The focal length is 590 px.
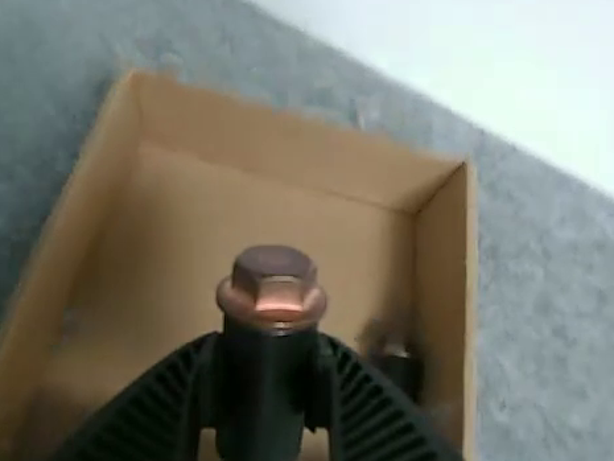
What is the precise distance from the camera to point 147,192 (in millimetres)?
270

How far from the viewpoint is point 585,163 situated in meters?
0.334

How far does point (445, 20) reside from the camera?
306mm

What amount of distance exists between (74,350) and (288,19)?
0.729ft

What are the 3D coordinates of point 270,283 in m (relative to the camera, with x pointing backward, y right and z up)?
(-0.105, -0.007, -0.009)

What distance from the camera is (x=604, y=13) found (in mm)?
271

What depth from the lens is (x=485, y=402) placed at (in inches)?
10.25

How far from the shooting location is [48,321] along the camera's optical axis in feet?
0.706

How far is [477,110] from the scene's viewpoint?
33.9 centimetres

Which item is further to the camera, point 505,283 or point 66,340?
point 505,283

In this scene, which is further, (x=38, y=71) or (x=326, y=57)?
(x=326, y=57)

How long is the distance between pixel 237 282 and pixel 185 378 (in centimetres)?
1.9

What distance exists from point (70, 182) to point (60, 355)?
70 mm

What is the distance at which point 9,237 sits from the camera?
0.812 ft

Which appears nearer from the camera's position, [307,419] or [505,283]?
[307,419]

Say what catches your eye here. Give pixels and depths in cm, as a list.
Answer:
- sleeved bolt (271, 288): 10.5 cm

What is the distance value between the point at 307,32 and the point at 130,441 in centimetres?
30.2

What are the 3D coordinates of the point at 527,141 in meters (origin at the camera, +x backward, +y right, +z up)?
(-0.341, 0.125, 0.050)
